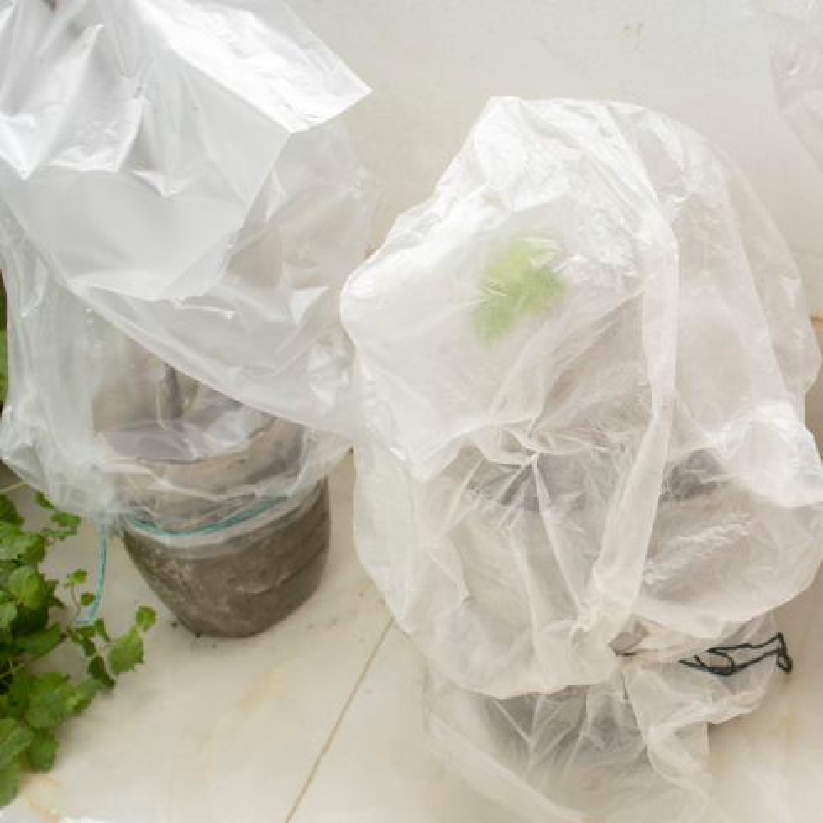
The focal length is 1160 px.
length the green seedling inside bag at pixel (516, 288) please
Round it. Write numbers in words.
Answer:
Eight centimetres
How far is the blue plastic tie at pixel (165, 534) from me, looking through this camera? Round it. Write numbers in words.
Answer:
One hundred eleven centimetres
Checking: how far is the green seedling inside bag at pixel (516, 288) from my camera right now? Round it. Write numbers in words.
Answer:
Eighty-one centimetres
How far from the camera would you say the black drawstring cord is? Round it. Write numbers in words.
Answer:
One hundred one centimetres
